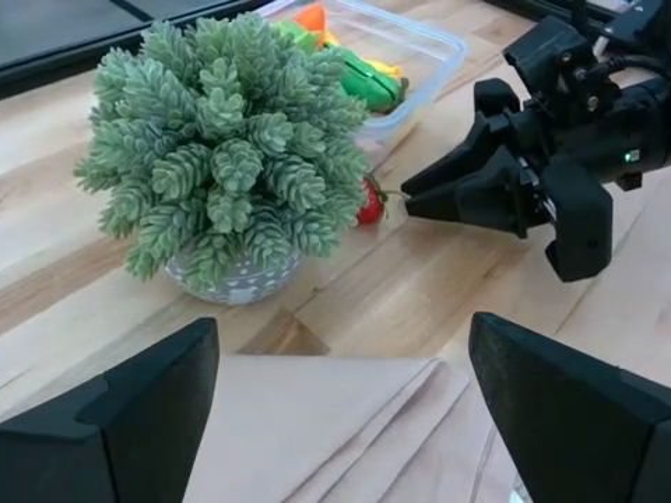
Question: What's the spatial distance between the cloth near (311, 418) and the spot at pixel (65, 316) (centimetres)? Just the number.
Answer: 15.6

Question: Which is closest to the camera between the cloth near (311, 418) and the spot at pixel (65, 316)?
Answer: cloth near (311, 418)

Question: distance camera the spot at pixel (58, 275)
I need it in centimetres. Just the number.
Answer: 26.6

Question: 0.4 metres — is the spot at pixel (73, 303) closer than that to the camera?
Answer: Yes

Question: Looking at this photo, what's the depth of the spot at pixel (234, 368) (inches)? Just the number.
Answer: 8.9

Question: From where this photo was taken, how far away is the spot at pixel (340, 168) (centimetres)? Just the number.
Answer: 20.8

